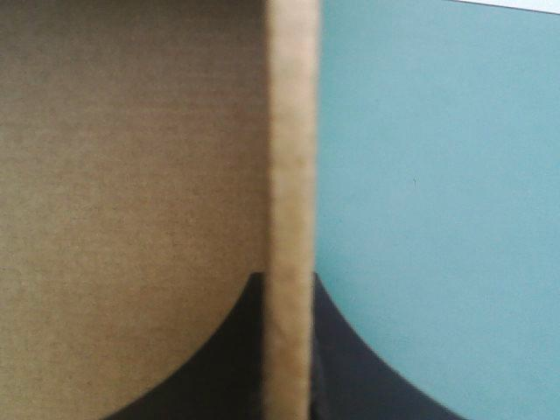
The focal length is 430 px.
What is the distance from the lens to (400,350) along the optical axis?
36.9 centimetres

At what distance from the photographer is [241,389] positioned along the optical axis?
67 mm

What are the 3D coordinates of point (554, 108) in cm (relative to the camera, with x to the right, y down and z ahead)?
(26.1, -7.7, 41.4)

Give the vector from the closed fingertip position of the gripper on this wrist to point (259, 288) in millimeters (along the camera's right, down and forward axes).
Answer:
(-6, -8, -16)

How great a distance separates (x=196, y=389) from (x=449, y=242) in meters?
0.363

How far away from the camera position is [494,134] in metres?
0.415

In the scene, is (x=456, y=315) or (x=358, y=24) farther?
(x=358, y=24)

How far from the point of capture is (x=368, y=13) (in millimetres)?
475

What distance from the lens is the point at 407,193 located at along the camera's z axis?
1.343ft

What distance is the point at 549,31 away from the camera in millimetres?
440

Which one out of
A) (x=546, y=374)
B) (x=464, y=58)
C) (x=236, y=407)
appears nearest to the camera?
(x=236, y=407)

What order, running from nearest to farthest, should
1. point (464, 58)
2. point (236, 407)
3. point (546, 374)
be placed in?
point (236, 407), point (546, 374), point (464, 58)

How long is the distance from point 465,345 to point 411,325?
0.045 metres

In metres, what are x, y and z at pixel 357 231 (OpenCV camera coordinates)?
(0.073, 0.039, 0.405)

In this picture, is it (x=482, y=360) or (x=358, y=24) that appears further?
(x=358, y=24)

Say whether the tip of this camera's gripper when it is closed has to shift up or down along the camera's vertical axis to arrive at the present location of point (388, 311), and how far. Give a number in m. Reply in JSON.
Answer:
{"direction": "down", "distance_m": 0.075}

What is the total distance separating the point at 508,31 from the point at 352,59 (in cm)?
15.9

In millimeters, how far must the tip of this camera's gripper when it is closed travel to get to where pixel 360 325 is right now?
280

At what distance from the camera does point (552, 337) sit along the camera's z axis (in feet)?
1.162

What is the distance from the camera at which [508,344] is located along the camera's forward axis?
1.173 feet

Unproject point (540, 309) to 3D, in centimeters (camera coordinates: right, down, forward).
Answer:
(21.7, 9.9, 36.2)

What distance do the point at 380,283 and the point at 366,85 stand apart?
7.99 inches

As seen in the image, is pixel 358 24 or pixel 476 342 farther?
pixel 358 24

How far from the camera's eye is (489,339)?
0.361m

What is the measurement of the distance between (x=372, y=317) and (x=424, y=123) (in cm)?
19.4

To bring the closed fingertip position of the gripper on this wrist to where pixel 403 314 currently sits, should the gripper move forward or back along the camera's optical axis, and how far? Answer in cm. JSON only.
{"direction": "forward", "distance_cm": 25.5}

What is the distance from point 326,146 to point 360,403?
0.382 m
